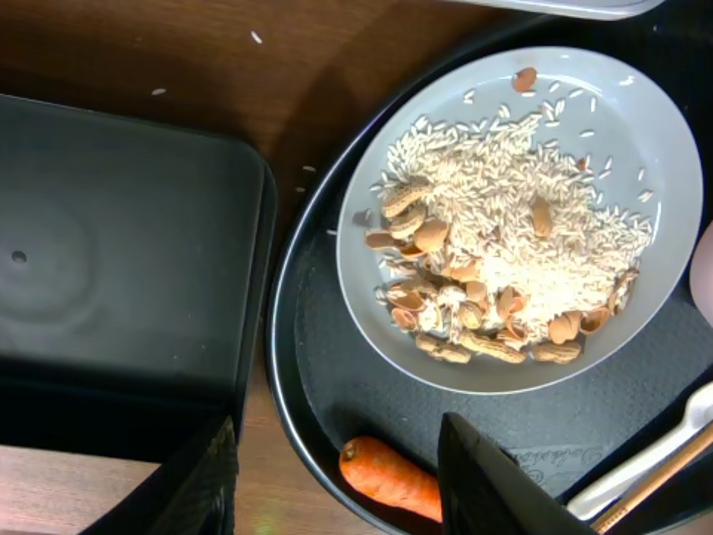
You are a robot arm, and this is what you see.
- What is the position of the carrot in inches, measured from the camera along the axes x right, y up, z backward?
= 1.0, -5.0, -11.6
